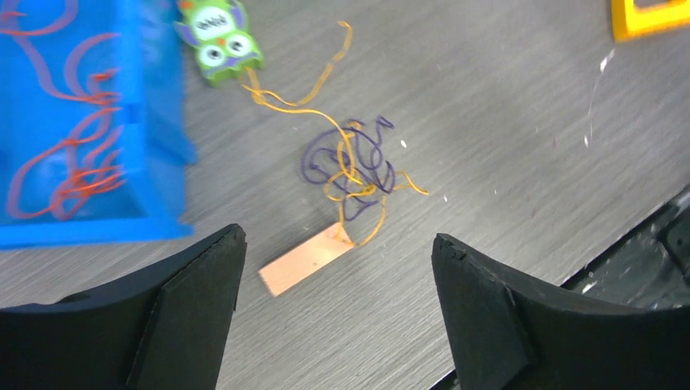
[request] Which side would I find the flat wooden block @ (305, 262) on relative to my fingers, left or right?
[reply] left
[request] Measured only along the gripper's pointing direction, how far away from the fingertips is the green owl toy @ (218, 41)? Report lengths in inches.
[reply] 7.6
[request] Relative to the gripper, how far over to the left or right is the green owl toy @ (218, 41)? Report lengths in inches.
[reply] 3.8 left
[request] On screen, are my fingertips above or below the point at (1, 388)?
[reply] above
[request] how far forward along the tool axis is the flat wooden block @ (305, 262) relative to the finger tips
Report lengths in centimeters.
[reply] 5.8
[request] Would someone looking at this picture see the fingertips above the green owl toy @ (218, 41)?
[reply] no
